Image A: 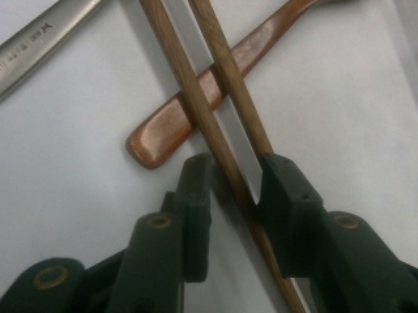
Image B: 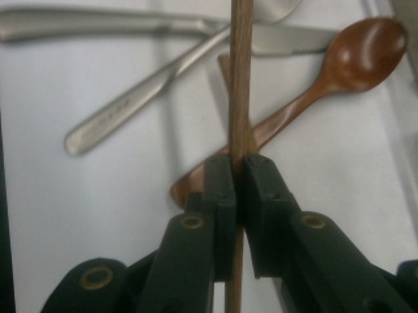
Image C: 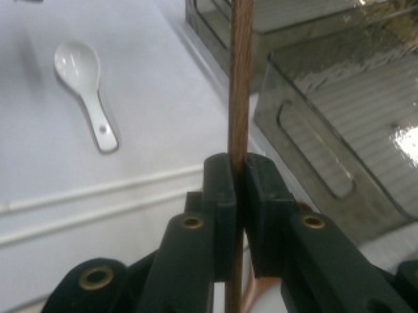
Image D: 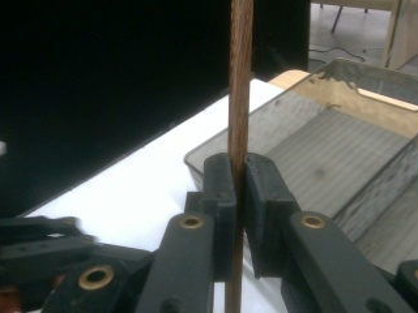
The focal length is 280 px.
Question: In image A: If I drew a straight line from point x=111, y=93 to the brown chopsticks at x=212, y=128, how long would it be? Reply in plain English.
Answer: About 4.3 cm, straight-line.

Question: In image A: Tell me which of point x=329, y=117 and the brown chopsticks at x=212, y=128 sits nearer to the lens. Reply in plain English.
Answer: The brown chopsticks at x=212, y=128 is nearer the lens.

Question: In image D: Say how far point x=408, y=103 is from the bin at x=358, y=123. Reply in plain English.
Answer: It's about 6.2 cm.

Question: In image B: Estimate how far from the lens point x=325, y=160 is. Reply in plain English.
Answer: Roughly 17.1 cm from the viewpoint.

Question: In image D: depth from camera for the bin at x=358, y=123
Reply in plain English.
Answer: It's roughly 38.6 cm from the lens.

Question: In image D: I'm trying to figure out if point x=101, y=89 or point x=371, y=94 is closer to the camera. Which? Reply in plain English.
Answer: Point x=371, y=94 is in front.

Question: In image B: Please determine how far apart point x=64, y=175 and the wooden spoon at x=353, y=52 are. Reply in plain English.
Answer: The distance is about 17.6 cm.

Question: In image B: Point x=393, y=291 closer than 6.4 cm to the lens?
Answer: yes

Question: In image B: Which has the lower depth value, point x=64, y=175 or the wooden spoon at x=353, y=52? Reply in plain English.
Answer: It looks like point x=64, y=175 is nearer.

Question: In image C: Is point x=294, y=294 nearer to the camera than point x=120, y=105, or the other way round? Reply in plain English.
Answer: That would be point x=294, y=294.

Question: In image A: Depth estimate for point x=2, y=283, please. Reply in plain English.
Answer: I'd say 9.1 cm.

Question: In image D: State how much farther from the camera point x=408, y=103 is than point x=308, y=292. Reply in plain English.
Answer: Around 27.8 cm, I think.

